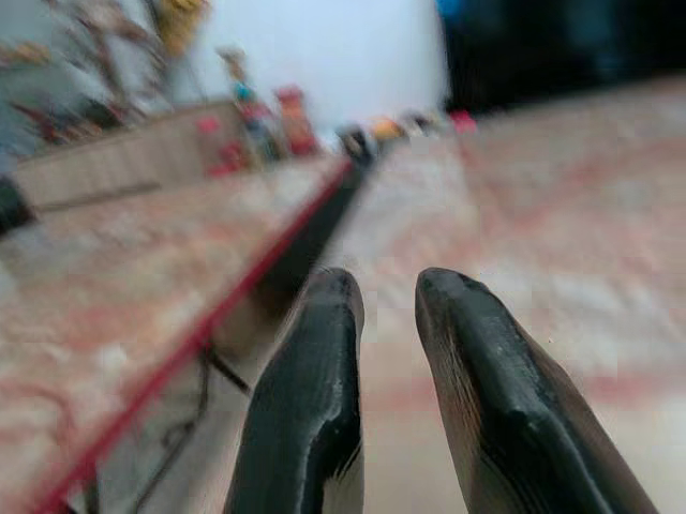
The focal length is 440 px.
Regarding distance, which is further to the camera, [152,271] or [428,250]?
[152,271]

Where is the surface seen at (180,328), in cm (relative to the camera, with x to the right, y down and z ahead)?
(-14.5, 6.7, 38.9)

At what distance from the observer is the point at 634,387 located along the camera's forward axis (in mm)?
217

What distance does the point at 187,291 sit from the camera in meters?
0.46

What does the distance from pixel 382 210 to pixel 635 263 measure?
0.981 ft

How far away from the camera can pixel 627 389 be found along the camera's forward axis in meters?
0.22

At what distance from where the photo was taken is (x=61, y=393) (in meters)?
0.33

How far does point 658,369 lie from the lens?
0.733ft

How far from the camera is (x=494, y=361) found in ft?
0.21

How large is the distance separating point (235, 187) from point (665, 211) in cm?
74.1

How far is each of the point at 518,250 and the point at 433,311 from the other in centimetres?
32.4

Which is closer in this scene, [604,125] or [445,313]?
[445,313]

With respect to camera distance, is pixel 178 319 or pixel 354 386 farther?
pixel 178 319

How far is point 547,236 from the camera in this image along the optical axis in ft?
1.28

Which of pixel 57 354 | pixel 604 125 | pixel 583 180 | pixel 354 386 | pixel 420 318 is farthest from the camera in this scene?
pixel 604 125

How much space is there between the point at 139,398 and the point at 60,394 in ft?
0.21

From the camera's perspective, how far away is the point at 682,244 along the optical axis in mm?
327

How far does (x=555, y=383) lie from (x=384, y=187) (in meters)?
0.61

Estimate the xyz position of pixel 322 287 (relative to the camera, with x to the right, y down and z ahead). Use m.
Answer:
(-0.004, 0.007, 0.088)

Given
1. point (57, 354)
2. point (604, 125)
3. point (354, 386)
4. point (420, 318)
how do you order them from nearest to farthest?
1. point (354, 386)
2. point (420, 318)
3. point (57, 354)
4. point (604, 125)

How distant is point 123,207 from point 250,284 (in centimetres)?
64.2

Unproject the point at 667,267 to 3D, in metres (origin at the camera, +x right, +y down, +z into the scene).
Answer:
(0.229, 0.010, 0.304)

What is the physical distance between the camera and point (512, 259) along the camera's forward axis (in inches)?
14.31
